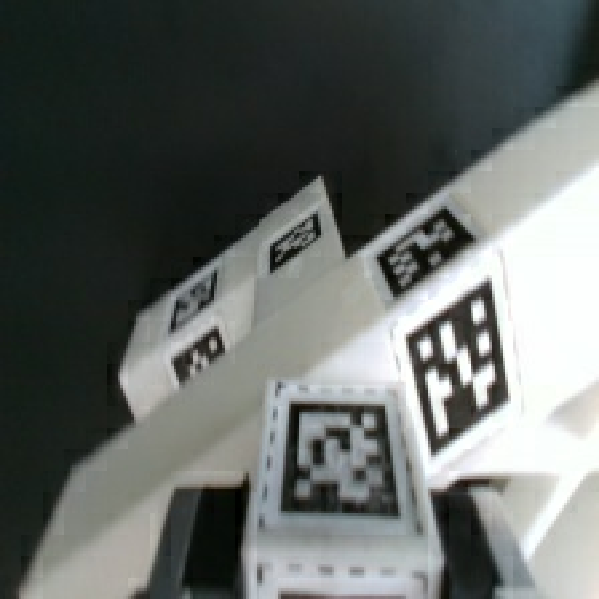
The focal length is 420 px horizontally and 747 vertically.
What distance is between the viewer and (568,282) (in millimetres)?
106

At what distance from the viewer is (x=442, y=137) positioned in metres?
0.191

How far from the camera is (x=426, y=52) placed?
0.184 metres

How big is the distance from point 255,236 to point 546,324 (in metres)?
0.118

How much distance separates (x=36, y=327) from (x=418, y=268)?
17.6cm

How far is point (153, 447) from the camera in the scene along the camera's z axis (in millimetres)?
117

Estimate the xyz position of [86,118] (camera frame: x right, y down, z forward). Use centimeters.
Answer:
(-9.2, -4.2, 18.0)

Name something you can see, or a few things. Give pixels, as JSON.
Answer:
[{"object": "coded tag", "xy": [340, 461]}]

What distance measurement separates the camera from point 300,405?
81 mm

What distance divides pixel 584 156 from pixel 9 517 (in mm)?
259

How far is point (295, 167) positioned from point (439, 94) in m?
0.066

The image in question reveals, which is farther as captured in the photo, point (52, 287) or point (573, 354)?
point (52, 287)

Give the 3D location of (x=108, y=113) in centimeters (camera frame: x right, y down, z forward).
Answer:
(-8.3, -4.3, 18.0)

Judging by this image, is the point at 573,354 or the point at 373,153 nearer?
the point at 573,354

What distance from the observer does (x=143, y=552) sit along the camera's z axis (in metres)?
0.108

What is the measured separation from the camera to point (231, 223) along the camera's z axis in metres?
0.193

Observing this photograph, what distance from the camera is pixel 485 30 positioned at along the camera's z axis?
0.183m
